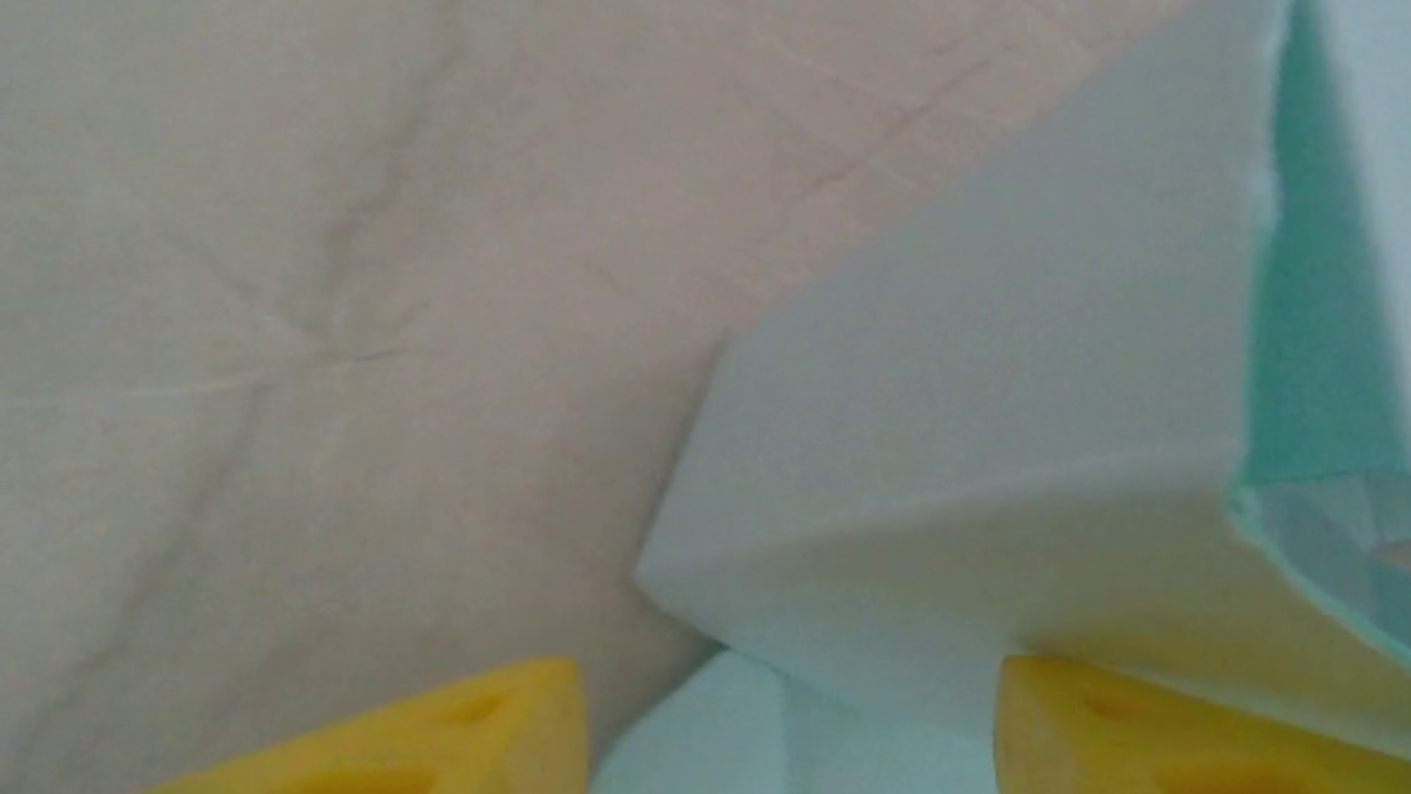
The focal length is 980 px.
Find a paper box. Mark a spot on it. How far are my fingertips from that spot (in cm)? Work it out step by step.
Where the fingertips would meet: pixel (790, 709), depth ~ 9.3 cm
Paper box: pixel (1270, 212), depth ~ 6.4 cm
Forward = object depth - fingertip depth = 6.4 - 9.3 = -2.9 cm
Right of the fingertips ~ 3.1 cm
Down from the fingertips ~ -4.3 cm
Straight-line distance = sqrt(forward**2 + right**2 + down**2) = sqrt((-2.9)**2 + 3.1**2 + (-4.3)**2) = 6.0 cm
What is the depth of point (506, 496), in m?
0.134
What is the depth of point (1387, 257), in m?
0.063
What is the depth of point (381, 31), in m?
0.140
